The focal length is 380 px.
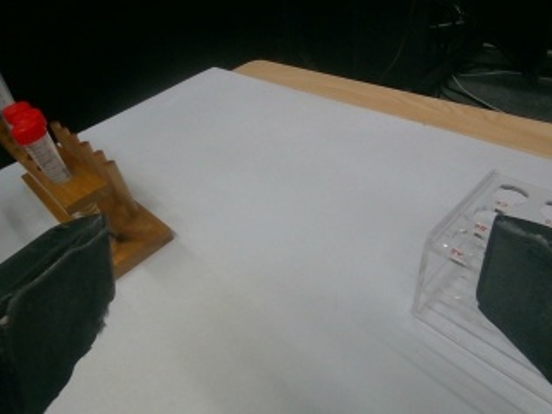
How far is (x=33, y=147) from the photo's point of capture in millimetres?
263

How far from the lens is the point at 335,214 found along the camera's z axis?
0.334 metres

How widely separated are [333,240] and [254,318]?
93mm

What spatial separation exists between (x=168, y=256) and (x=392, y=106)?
1.162 ft

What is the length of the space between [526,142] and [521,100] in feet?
4.819

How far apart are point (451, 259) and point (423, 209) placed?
0.435 ft

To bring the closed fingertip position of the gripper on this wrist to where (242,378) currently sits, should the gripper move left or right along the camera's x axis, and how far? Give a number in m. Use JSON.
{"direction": "left", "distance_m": 0.024}

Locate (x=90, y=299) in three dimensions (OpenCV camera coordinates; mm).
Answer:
(-38, 19, 74)

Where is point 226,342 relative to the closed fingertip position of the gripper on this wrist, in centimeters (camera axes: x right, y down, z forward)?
(-3.7, 8.6, 14.2)

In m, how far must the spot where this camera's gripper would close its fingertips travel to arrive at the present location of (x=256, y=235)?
0.217

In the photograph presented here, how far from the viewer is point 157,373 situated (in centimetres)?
24.4

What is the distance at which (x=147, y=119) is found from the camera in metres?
0.540

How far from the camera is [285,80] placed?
2.040 feet

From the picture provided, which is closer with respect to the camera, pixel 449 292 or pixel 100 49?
pixel 449 292

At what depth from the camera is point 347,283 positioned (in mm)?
277

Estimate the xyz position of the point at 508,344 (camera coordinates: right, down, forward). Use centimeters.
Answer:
(13.7, 8.1, 22.8)

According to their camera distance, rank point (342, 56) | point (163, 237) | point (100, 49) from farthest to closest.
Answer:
1. point (342, 56)
2. point (100, 49)
3. point (163, 237)

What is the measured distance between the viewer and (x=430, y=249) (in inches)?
8.05

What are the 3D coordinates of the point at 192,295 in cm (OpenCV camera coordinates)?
(-6.5, 6.9, 28.8)

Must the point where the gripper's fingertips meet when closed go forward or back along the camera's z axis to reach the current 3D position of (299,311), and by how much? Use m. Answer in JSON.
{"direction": "forward", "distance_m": 0.152}

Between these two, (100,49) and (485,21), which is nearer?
(100,49)

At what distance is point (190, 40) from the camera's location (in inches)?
49.83

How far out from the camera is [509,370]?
21.8 cm

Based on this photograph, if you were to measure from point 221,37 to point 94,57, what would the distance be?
21.39 inches

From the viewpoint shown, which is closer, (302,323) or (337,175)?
(302,323)

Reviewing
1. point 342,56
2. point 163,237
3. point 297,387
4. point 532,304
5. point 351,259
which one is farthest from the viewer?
point 342,56

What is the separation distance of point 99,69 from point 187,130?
693mm
